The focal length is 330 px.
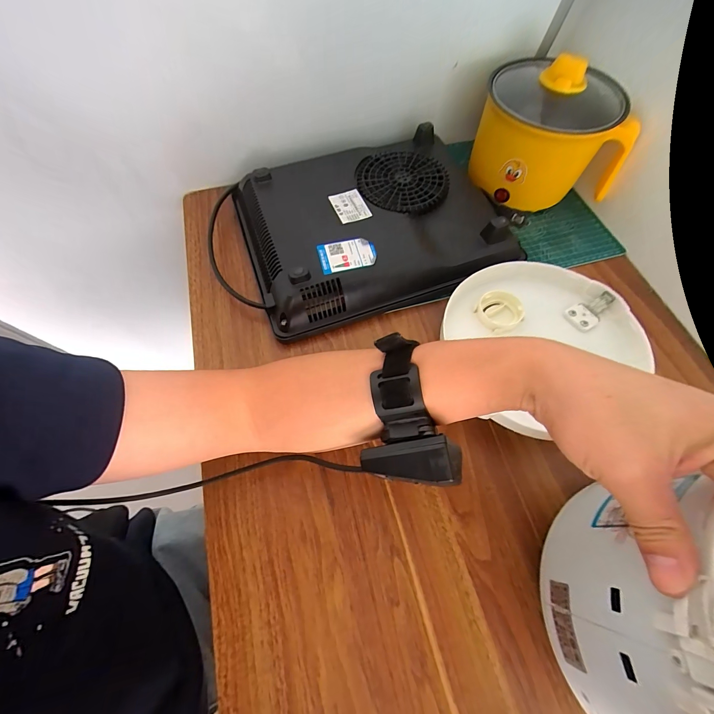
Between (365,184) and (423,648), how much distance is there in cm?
51.2

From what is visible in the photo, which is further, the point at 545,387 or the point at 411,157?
the point at 411,157

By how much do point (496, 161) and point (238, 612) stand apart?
1.954ft

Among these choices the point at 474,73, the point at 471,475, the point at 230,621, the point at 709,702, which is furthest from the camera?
the point at 474,73

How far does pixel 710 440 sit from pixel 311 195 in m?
0.509

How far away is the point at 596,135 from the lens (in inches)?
15.97

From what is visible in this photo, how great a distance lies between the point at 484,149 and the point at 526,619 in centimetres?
56.3

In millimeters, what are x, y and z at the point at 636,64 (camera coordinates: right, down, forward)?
(364, -382, 432)

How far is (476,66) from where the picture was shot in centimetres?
52.7

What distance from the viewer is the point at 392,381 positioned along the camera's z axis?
0.768 feet

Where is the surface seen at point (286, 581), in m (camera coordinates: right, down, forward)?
(-0.063, 0.200, 0.296)

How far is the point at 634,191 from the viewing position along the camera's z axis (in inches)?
20.59

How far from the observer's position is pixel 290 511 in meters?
0.321

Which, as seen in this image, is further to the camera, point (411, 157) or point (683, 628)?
point (411, 157)

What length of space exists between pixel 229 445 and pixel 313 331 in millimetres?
171

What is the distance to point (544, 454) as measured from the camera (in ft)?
1.150

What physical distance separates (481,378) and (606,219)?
0.529 m

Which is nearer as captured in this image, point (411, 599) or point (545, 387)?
point (545, 387)

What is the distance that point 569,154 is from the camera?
0.422 m

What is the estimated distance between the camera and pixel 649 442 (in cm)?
16.0

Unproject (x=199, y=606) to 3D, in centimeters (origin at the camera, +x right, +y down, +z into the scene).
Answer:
(-16.7, 26.5, 35.3)

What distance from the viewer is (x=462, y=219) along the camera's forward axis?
1.476 ft

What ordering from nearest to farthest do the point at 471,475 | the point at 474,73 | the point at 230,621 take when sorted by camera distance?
the point at 230,621, the point at 471,475, the point at 474,73
